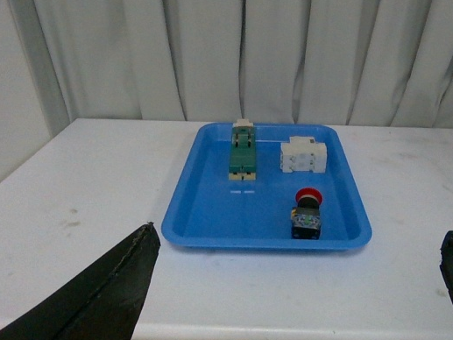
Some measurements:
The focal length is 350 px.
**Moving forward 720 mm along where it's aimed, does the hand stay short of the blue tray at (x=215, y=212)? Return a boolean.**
False

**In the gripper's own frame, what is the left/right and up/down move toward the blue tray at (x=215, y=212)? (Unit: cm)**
Left: 7.7 cm / down: 25.7 cm.

